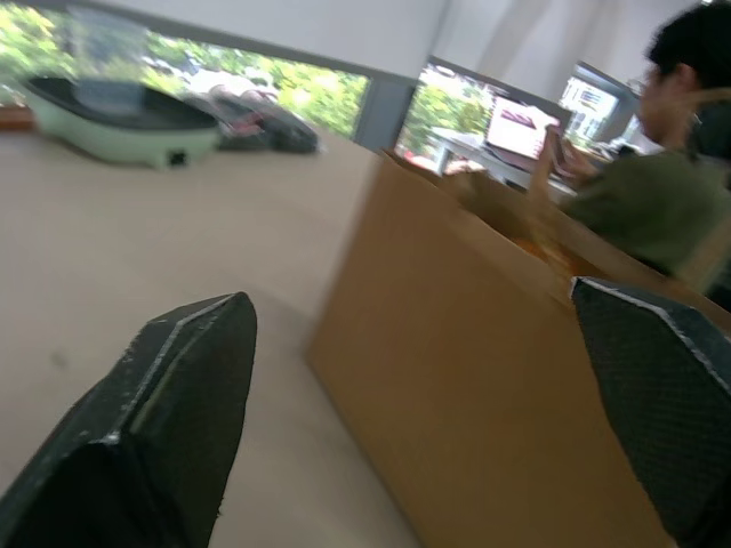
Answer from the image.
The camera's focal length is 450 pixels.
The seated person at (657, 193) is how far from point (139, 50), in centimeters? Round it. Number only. 96
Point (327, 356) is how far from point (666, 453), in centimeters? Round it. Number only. 22
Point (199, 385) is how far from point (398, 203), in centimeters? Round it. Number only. 17
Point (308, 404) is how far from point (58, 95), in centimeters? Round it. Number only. 46
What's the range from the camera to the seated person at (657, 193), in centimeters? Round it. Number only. 92
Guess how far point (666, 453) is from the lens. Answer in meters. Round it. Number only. 0.07
